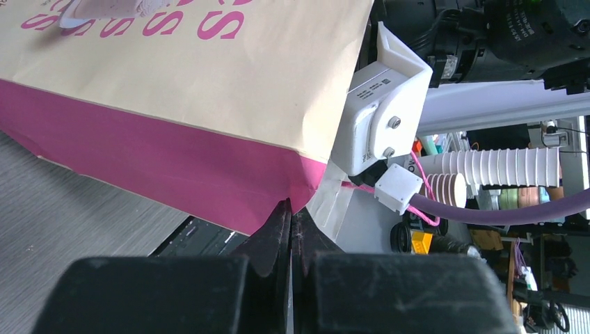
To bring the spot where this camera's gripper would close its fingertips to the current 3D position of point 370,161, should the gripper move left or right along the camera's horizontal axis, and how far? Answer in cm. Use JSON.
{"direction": "right", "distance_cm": 3.8}

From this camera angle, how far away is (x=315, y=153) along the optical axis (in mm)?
114

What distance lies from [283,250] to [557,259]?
161.25 inches

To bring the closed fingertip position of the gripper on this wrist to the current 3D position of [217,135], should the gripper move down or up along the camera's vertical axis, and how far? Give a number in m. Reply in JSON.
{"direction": "up", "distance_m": 0.032}

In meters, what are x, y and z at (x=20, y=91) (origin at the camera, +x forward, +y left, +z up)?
(0.170, 0.157, 0.044)

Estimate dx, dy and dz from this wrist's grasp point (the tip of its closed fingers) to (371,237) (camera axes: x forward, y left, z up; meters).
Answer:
(0.565, -0.186, -0.146)

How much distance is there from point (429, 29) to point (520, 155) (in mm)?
662

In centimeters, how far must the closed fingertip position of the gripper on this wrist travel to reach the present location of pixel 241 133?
4.8

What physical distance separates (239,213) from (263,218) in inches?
0.60

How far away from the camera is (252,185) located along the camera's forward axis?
14.2 centimetres

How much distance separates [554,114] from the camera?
0.657m

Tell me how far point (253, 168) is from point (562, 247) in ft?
13.519

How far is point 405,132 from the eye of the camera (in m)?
0.139

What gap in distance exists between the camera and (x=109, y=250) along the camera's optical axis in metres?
0.301

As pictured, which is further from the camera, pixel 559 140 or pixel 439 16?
pixel 559 140

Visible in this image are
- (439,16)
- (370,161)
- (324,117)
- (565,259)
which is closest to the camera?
(324,117)

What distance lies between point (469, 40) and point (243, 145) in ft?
0.505

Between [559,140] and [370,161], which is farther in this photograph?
[559,140]

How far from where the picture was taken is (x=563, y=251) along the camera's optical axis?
3042 millimetres

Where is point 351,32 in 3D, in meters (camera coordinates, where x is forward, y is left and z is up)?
(0.129, -0.024, 0.059)

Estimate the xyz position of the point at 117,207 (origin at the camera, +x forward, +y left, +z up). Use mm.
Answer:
(308, 184, -39)

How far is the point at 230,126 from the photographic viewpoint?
0.121 meters

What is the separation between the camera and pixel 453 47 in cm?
18.0

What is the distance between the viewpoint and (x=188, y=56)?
140mm

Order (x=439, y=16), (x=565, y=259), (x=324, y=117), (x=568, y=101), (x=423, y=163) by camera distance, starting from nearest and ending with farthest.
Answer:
(x=324, y=117), (x=439, y=16), (x=568, y=101), (x=423, y=163), (x=565, y=259)

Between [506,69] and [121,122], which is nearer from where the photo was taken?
[121,122]

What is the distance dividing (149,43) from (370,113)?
0.115 meters
